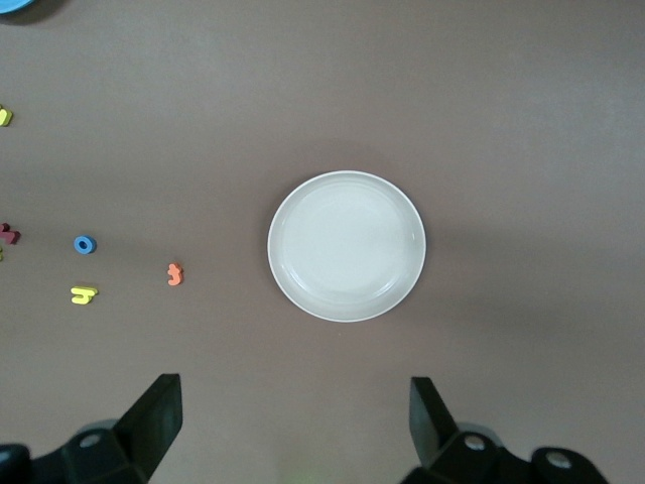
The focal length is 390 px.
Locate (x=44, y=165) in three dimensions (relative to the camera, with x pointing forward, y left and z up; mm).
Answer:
(508, 369, 102)

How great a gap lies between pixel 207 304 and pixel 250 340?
0.081m

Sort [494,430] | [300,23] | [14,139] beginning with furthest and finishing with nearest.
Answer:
[494,430], [14,139], [300,23]

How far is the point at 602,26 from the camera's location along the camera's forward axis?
0.434 metres

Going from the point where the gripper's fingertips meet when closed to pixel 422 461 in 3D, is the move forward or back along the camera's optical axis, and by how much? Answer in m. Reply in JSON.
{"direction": "back", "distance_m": 0.035}

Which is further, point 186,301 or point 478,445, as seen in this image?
point 186,301

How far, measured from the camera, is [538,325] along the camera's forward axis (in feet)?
1.751

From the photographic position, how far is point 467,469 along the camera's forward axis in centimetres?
9.5

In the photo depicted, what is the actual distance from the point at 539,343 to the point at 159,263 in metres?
0.540

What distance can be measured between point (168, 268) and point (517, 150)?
478 mm

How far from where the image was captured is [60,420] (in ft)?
2.029

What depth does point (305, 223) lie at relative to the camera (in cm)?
50.4

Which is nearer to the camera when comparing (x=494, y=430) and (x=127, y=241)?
(x=127, y=241)

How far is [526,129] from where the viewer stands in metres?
0.467

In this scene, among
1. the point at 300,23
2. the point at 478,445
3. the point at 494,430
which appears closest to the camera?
the point at 478,445

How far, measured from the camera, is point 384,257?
0.512 metres

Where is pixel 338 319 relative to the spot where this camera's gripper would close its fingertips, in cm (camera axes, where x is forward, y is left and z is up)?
(36.0, -2.8, -4.2)

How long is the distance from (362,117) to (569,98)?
0.245 meters

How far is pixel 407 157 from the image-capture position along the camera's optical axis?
1.584ft

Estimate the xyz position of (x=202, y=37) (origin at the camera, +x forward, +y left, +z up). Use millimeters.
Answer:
(457, 145, 243)

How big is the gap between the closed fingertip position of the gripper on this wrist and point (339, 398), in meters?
0.453

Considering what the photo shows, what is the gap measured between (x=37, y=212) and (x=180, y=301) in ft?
0.742

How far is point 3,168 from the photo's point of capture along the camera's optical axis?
512 mm

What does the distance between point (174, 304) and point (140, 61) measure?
318 mm

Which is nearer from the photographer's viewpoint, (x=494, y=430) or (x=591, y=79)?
(x=591, y=79)

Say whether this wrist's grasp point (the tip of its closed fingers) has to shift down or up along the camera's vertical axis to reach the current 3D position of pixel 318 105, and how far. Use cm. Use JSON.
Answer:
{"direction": "up", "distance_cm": 22.7}

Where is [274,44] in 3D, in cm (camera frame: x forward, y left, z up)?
(45.5, 5.9, 23.3)
